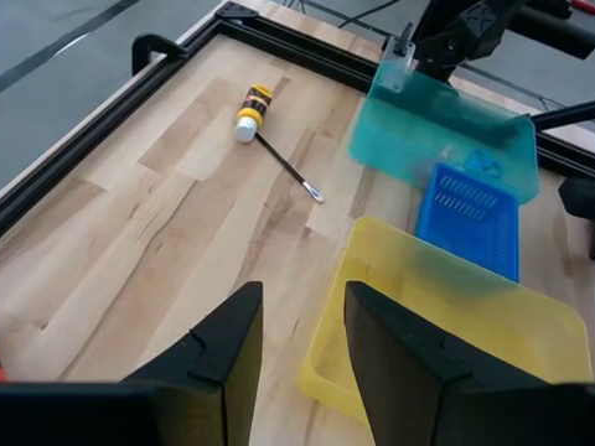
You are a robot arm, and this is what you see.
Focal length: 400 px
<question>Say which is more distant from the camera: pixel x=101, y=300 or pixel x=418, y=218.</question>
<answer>pixel x=418, y=218</answer>
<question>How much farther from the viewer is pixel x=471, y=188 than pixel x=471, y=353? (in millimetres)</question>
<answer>472</answer>
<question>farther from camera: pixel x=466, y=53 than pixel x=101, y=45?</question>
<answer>No</answer>
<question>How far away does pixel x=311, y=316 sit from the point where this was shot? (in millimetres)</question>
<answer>418</answer>
